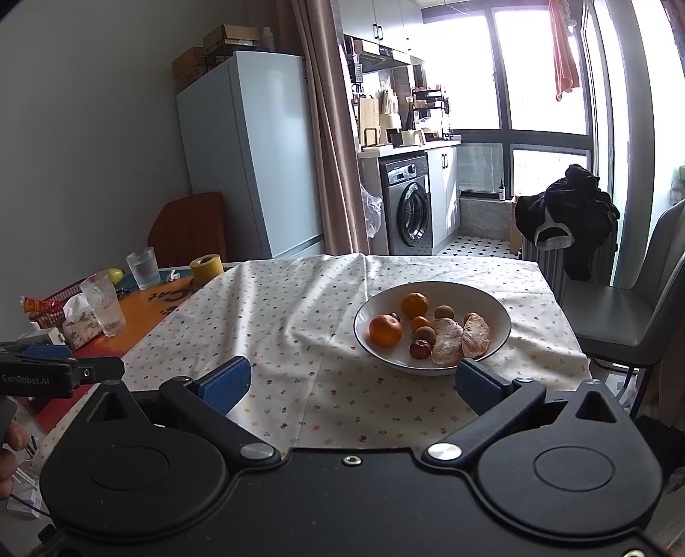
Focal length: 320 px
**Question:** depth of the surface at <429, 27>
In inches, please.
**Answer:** Around 87.2in.

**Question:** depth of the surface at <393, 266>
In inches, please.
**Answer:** Around 26.2in.

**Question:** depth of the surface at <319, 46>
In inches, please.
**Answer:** Around 45.8in.

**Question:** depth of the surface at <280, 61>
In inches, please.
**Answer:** Around 42.5in.

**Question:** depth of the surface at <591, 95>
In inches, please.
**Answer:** Around 63.6in.

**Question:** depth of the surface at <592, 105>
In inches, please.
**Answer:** Around 65.9in.

